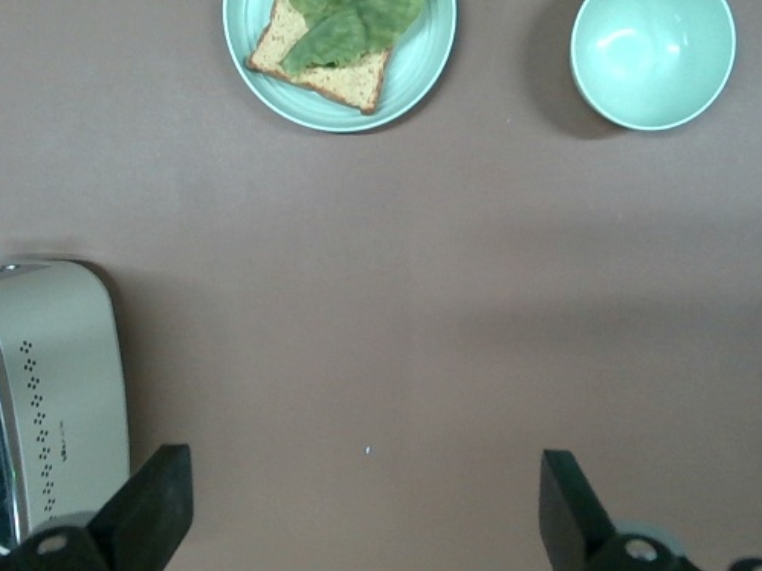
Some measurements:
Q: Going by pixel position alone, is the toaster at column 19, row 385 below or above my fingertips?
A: In the camera image, the toaster at column 19, row 385 is above the fingertips.
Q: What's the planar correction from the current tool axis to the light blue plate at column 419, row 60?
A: Aligning the claw with the light blue plate at column 419, row 60 in the gripper's frame takes 0.9 inches to the right and 8.1 inches up.
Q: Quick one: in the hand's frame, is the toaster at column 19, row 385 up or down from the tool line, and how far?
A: The gripper's vertical error to the toaster at column 19, row 385, expressed in its own frame, is 1.8 inches down.
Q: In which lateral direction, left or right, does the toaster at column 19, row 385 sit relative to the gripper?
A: The toaster at column 19, row 385 is positioned to the gripper's left.
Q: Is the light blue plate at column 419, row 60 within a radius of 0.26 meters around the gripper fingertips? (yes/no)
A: no
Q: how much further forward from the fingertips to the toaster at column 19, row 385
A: Counting only the direction the gripper points, the toaster at column 19, row 385 is ahead of the jaw tips by 9.2 inches.
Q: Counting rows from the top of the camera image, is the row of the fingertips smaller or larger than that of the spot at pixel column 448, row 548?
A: The row number is smaller for the fingertips.
